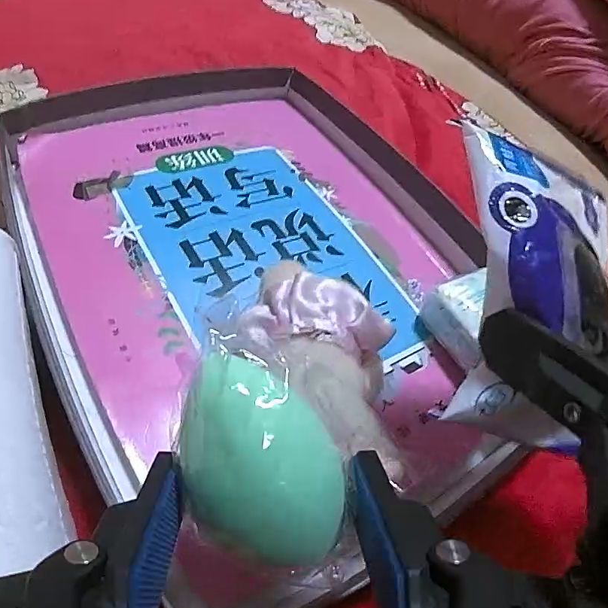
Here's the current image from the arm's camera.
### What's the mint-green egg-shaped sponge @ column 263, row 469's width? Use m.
Edge to edge, the mint-green egg-shaped sponge @ column 263, row 469 spans 0.042 m.

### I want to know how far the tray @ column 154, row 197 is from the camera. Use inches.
In camera coordinates, the tray @ column 154, row 197 has a depth of 9.6 in.

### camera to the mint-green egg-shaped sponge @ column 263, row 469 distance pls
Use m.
In this image, the depth of the mint-green egg-shaped sponge @ column 263, row 469 is roughly 0.096 m.

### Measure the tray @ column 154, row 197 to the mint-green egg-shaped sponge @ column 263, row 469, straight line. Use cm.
In the real scene, the tray @ column 154, row 197 and the mint-green egg-shaped sponge @ column 263, row 469 are separated by 19.4 cm, point to point.

